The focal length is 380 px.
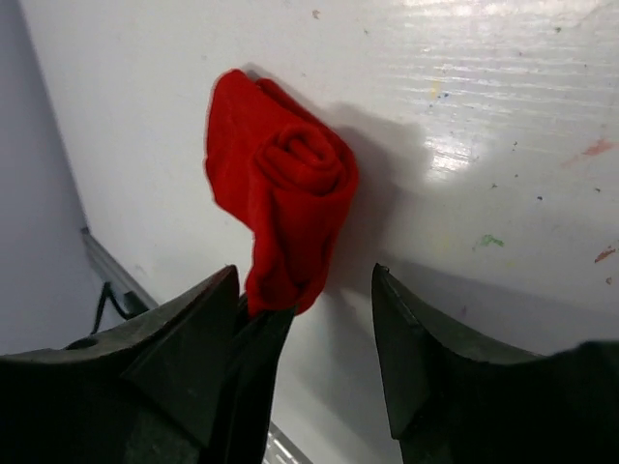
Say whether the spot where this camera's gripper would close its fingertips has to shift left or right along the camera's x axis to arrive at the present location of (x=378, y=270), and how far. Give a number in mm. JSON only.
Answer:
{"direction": "right", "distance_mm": 28}

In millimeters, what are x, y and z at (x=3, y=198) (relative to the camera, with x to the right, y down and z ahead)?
(-439, -44, 525)

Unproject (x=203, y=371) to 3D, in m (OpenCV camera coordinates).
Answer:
(-0.032, 0.040, 0.106)

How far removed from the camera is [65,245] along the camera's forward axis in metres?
0.601

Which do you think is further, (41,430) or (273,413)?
(273,413)

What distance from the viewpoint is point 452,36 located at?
109mm

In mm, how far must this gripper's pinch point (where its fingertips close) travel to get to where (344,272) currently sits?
34

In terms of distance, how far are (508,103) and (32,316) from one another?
73.6 cm

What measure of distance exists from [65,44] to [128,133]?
141mm

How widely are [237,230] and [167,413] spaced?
0.164 m

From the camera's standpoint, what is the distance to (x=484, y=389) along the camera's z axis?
0.050m

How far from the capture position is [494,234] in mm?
119

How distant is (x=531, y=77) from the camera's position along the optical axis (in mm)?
98

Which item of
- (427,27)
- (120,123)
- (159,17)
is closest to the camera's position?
(427,27)

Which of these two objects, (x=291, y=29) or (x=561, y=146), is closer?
(x=561, y=146)

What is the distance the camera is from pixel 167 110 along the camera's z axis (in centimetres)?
25.7

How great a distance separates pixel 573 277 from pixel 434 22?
3.29 inches

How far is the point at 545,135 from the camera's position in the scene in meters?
0.100

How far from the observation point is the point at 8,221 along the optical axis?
1.763 ft

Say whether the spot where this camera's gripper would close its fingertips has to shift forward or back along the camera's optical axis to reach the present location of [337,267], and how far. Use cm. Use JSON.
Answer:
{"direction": "forward", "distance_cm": 3.1}

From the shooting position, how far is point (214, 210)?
254 mm

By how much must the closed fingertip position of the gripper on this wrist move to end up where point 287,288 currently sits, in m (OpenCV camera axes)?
(-0.007, 0.005, 0.004)

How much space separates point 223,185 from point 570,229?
0.153 metres

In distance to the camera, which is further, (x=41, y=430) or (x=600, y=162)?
(x=600, y=162)

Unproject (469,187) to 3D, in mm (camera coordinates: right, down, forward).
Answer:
(48, -14, 120)

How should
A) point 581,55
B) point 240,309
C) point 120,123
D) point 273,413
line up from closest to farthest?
point 581,55
point 240,309
point 273,413
point 120,123

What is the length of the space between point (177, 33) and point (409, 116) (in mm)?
161
